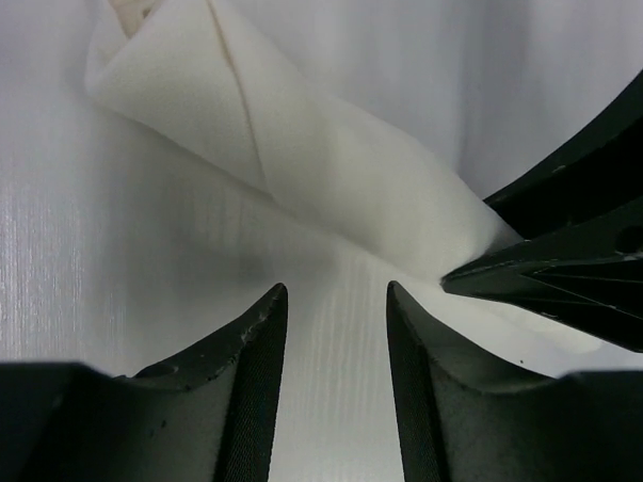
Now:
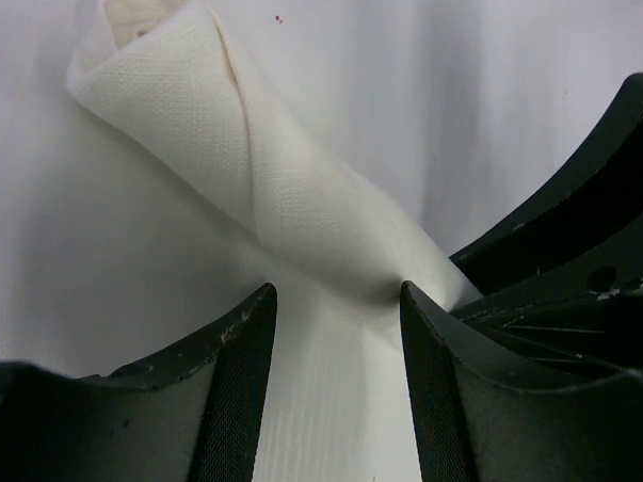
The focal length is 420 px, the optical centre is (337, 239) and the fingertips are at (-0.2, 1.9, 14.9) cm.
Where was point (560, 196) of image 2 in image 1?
[607, 136]
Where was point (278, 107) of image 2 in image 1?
[280, 76]
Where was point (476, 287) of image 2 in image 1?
[513, 229]
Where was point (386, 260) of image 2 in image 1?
[405, 219]
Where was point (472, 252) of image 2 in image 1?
[509, 194]
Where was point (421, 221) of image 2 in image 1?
[457, 158]
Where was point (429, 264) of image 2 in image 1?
[458, 212]
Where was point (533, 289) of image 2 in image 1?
[561, 242]
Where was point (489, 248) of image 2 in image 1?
[527, 191]
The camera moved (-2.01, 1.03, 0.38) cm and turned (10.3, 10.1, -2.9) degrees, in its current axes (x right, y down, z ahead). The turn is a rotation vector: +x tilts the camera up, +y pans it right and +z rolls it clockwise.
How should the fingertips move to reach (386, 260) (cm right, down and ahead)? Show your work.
Match in image 1: (405, 219)
Lens distortion: small
With the camera's turn undone = (405, 219) rotated by (-10.3, -10.1, 2.9) degrees = (329, 296)
Disparity in x = 329 − 386 = -57 px
Pixels from centre = 329 − 337 = -8 px
Depth = (focal length × move right − pixels from centre × move ahead) ÷ disparity = (420 × (-2.01) − (-8) × 0.38) ÷ (-57) = (-844.2 − (-3.04)) ÷ (-57) = -841.16 ÷ (-57) = 14.8 cm
Right of the camera = (x − centre x) × depth ÷ focal length = (386 − 337) × 14.8 ÷ 420 = 1.7 cm
Down from the camera = (y − centre y) × depth ÷ focal length = (260 − 239) × 14.8 ÷ 420 = 0.7 cm
From the fingertips = (right, down, depth) − fingertips = (1.7, 0.7, 14.8) − (-0.2, 1.9, 14.9) = (1.9, -1.2, -0.1) cm
Would the fingertips close on that exact spot? maybe
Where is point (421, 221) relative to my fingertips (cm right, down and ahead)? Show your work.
Match in image 1: (457, 158)
Lens distortion: small
With the camera's turn undone = (457, 158) rotated by (-10.3, -10.1, 2.9) degrees = (380, 240)
Disparity in x = 380 − 421 = -41 px
Pixels from centre = 380 − 337 = 43 px
Depth = (focal length × move right − pixels from centre × move ahead) ÷ disparity = (420 × (-2.01) − 43 × 0.38) ÷ (-41) = (-844.2 − 16.34) ÷ (-41) = -860.54 ÷ (-41) = 21.0 cm
Right of the camera = (x − centre x) × depth ÷ focal length = (421 − 337) × 21.0 ÷ 420 = 4.2 cm
Down from the camera = (y − centre y) × depth ÷ focal length = (221 − 239) × 21.0 ÷ 420 = -0.9 cm
From the fingertips = (right, down, depth) − fingertips = (4.2, -0.9, 21.0) − (-0.2, 1.9, 14.9) = (4.4, -2.8, 6.1) cm
Would the fingertips close on that exact spot? no
